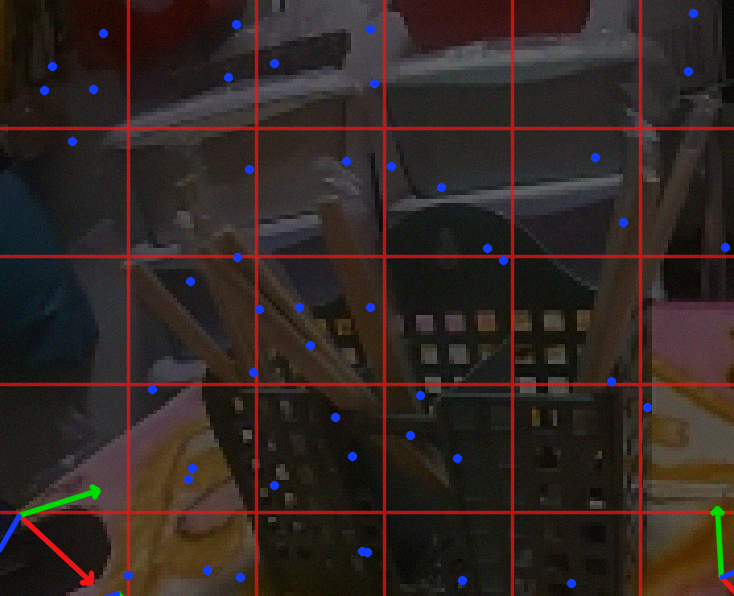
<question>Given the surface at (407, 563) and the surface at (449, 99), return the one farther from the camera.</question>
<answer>the surface at (449, 99)</answer>
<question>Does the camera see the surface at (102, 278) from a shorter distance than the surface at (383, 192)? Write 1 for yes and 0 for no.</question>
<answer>0</answer>
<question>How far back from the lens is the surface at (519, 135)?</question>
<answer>about 0.785 meters</answer>
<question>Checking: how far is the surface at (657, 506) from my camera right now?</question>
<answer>about 0.296 meters</answer>
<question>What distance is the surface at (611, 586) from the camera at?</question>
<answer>about 0.213 meters</answer>
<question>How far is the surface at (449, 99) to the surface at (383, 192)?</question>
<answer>about 0.158 meters</answer>
